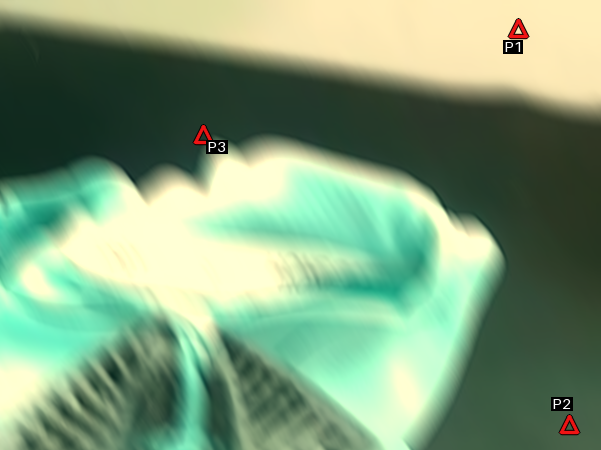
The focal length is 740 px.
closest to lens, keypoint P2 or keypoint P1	Keypoint P2
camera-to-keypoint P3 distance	16 in
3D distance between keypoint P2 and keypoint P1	8 in
